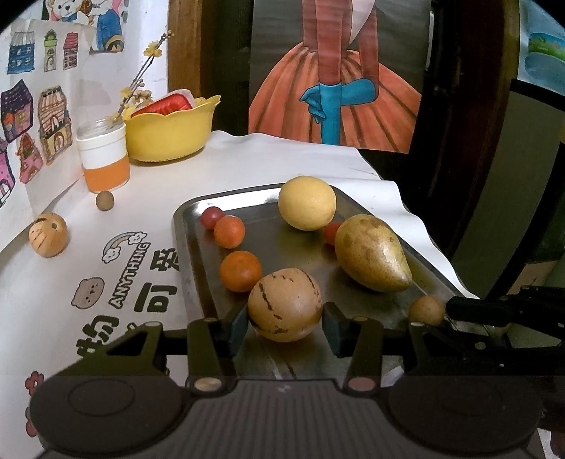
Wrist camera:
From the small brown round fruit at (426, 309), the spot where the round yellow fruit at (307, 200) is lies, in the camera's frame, 8.1 centimetres to the left, 8.9 centimetres up and 7.9 centimetres forward.
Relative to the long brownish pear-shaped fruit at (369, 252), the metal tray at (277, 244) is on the left in the image.
